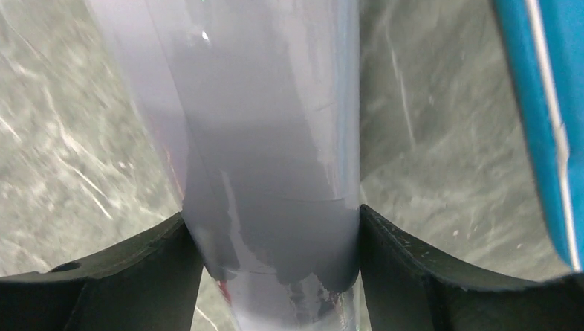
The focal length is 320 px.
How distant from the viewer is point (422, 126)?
0.142m

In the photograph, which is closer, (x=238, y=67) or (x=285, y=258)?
(x=238, y=67)

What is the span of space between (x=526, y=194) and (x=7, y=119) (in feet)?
0.825

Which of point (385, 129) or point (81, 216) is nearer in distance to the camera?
point (385, 129)

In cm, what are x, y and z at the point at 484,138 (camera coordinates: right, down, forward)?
(8.9, -1.2, 14.6)

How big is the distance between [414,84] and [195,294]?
0.397 ft

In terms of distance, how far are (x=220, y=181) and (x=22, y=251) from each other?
183 mm

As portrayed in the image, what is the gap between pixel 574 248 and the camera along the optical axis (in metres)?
0.164

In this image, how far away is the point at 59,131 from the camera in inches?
5.64

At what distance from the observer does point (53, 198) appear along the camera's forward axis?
0.546 feet

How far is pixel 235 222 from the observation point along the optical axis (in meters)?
0.092

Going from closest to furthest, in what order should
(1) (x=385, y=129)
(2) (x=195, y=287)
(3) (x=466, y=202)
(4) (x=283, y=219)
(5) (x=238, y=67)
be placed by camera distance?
(5) (x=238, y=67), (4) (x=283, y=219), (2) (x=195, y=287), (1) (x=385, y=129), (3) (x=466, y=202)

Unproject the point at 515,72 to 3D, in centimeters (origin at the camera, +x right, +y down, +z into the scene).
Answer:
(8.8, -3.7, 12.4)

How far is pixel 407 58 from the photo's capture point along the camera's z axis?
125 mm

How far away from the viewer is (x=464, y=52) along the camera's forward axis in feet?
0.405

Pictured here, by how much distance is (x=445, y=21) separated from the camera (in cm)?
11.7

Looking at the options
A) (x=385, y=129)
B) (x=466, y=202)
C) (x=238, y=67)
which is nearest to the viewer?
(x=238, y=67)

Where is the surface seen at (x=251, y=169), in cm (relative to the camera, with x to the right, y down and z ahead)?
(-1.0, 0.1, 8.1)

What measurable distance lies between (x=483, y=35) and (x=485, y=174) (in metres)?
0.070

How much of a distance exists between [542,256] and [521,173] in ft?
0.252

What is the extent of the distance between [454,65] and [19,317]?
146 millimetres

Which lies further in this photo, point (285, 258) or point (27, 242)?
point (27, 242)

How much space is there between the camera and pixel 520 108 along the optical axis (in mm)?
135
